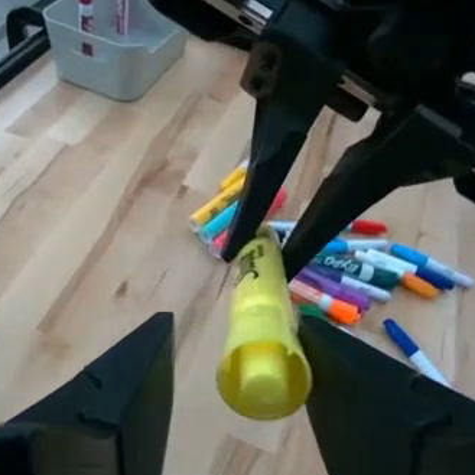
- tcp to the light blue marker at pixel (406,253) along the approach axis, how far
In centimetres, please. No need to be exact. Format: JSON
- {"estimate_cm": 36}
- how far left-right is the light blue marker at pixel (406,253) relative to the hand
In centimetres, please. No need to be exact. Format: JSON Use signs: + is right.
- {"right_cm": 21}
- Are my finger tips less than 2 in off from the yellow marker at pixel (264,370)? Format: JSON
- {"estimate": true}
